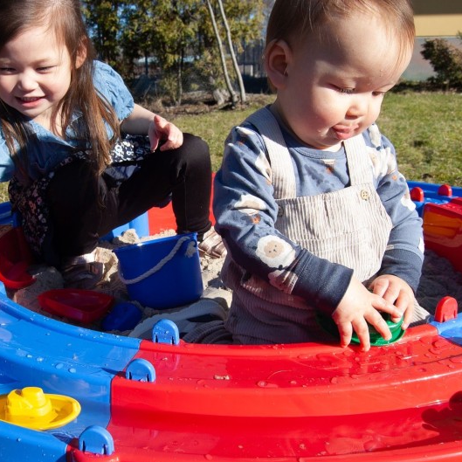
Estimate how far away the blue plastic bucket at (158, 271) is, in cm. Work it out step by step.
Edge pixels: (119, 278), (200, 264)
True size ≈ 26.9 cm
Size in the image = √((200 − 119)² + (278 − 264)²) = 82 px
Focal length ≈ 640 px
Distance = focal length × true size / size in the image = 640 × 26.9 / 82 = 210.0 cm
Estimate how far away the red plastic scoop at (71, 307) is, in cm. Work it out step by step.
Edge pixels: (37, 299), (109, 310)
True size ≈ 22.6 cm
Size in the image = √((109 − 37)² + (310 − 299)²) = 73 px
Distance = focal length × true size / size in the image = 640 × 22.6 / 73 = 198.1 cm
